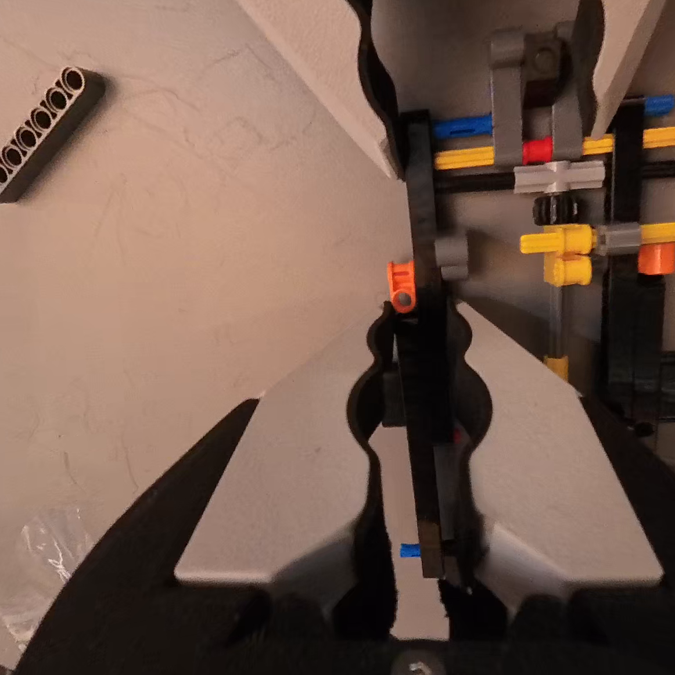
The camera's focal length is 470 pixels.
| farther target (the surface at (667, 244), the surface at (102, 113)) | The surface at (102, 113) |
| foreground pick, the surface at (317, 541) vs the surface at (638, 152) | The surface at (317, 541) |
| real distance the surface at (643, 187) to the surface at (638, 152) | 1.4 cm |
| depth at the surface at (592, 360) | 14.1 cm |
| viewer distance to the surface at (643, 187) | 12.3 cm |
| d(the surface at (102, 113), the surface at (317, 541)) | 15.1 cm |
